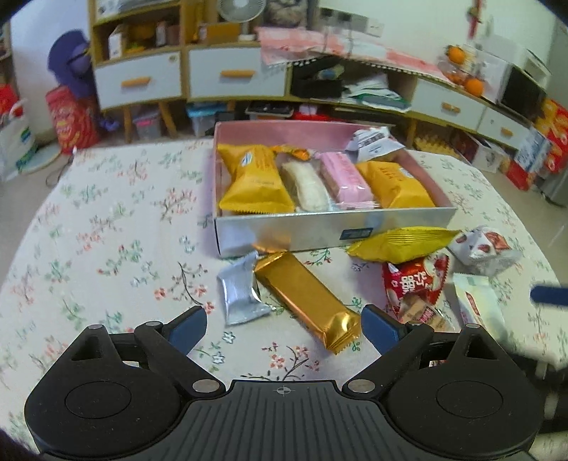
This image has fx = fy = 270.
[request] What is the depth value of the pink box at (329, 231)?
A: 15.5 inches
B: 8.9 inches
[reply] B
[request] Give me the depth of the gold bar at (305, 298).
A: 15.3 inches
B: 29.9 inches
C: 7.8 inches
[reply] C
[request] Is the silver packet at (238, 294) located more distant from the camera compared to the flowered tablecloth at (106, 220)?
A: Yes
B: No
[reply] B
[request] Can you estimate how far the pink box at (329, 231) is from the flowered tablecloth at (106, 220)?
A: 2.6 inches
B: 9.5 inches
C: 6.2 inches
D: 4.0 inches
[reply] B
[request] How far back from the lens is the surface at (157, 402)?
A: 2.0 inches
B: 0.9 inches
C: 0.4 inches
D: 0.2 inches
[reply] A
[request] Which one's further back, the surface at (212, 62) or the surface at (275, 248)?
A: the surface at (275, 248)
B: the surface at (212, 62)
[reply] B
